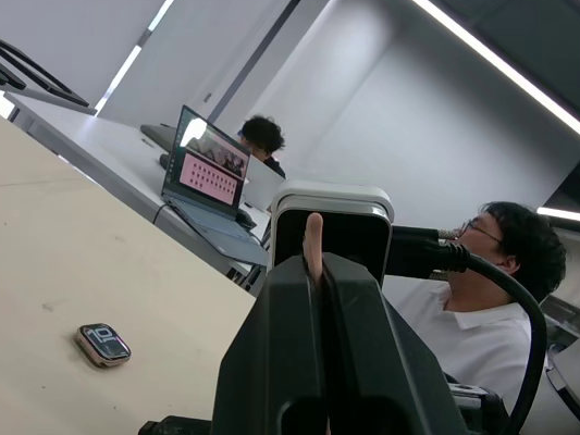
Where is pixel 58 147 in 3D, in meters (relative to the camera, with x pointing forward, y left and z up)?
(0.991, 0.544, 0.164)

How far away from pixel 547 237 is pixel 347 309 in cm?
113.0

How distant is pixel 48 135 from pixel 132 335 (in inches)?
32.00

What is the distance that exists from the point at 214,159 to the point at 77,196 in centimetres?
62.9

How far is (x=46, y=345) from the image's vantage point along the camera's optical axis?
11.47 inches

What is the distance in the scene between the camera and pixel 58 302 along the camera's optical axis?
13.49 inches

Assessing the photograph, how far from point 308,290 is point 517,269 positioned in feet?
3.64

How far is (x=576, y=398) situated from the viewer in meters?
0.25

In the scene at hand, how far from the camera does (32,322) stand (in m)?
0.30

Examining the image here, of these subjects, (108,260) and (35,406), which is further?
(108,260)

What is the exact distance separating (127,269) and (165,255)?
0.13 metres

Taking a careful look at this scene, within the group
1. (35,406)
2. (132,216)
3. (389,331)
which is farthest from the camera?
(132,216)

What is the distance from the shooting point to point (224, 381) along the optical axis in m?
0.07

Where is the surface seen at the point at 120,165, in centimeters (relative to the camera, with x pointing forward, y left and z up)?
(105.3, 42.1, 12.7)

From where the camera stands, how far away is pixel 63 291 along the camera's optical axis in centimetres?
35.9

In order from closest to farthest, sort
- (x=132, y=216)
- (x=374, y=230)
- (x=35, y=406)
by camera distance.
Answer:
(x=374, y=230), (x=35, y=406), (x=132, y=216)

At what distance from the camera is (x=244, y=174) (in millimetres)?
1324

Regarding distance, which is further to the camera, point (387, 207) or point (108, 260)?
point (108, 260)

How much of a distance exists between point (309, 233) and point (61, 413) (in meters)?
0.24

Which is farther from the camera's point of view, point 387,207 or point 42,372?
point 42,372

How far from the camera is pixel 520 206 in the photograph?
3.668 feet

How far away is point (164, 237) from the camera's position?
2.253 ft

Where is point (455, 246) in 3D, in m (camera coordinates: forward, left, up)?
(0.172, -0.066, -0.012)
